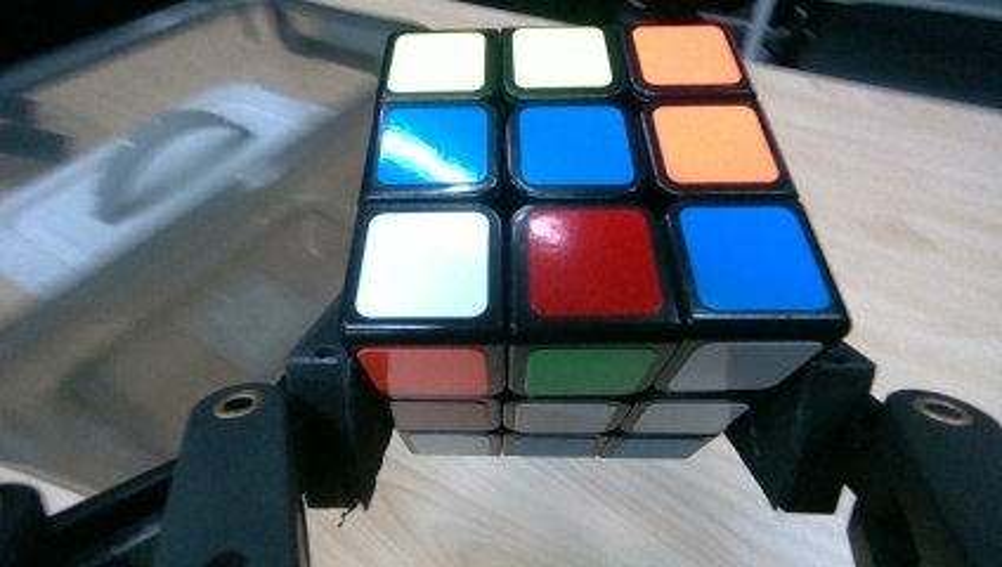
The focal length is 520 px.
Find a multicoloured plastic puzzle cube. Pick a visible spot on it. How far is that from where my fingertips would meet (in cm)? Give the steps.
Where the fingertips would meet: pixel (540, 313), depth ≈ 11.2 cm
Multicoloured plastic puzzle cube: pixel (589, 289), depth ≈ 6.5 cm
Ahead = object depth - fingertip depth = 6.5 - 11.2 = -4.7 cm
Right of the fingertips ≈ 0.2 cm
Down from the fingertips ≈ -0.6 cm
Total distance = √(ahead² + right² + down²) = √((-4.7)² + 0.2² + (-0.6)²) = 4.7 cm
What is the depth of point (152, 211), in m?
0.37
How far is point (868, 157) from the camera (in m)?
0.37
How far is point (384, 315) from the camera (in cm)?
6.4
